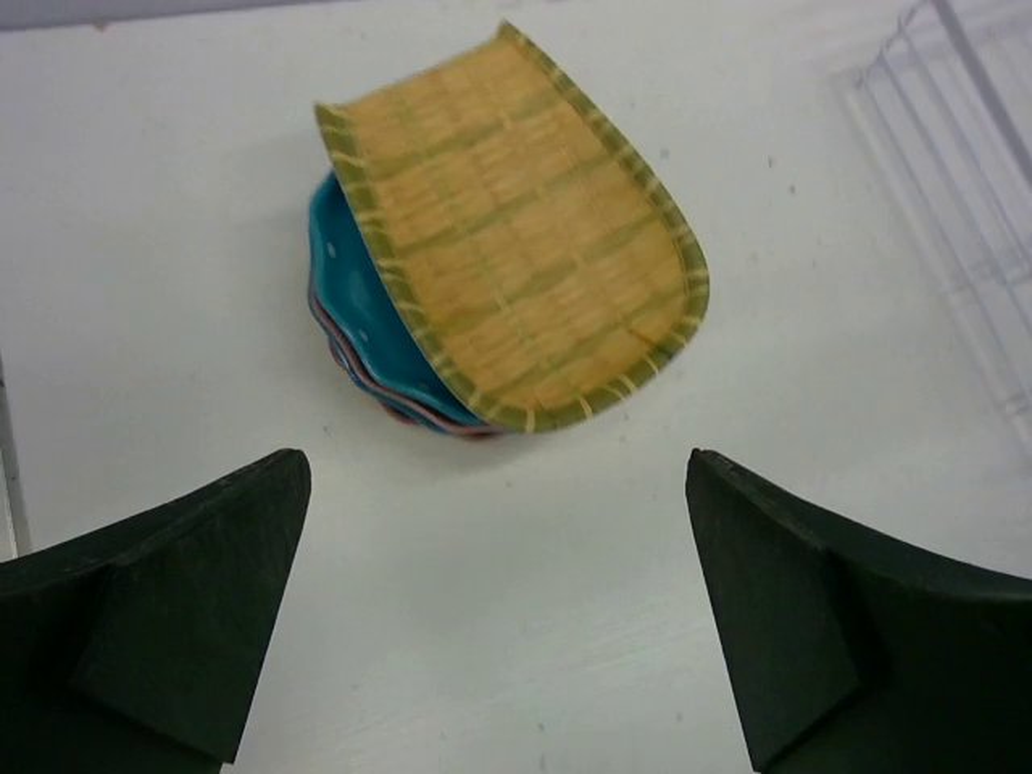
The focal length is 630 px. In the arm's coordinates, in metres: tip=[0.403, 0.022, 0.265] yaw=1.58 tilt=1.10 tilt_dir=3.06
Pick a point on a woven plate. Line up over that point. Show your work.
Woven plate: at (539, 262)
Where the gripper would land: (444, 506)
Error right in the image ≈ 0.044 m
Error up in the image ≈ 0.127 m
Image right, in the arm's axes = (cos(yaw), sin(yaw)) = (cos(1.58), sin(1.58)) = (-0.009, 1.000)
Image up, in the arm's axes = (-sin(yaw), cos(yaw)) = (-1.000, -0.009)
Move = error right · image right + error up · image up = 0.044 · (-0.009, 1.000) + 0.127 · (-1.000, -0.009) = (-0.127, 0.043) m
New position = tip + move = (0.403, 0.022) + (-0.127, 0.043) = (0.276, 0.065) m
Length of the move = √((-0.127)² + 0.043²) = 0.134 m
Lined up before the move (within 0.02 m)? 0.134 ≥ 0.02, so no
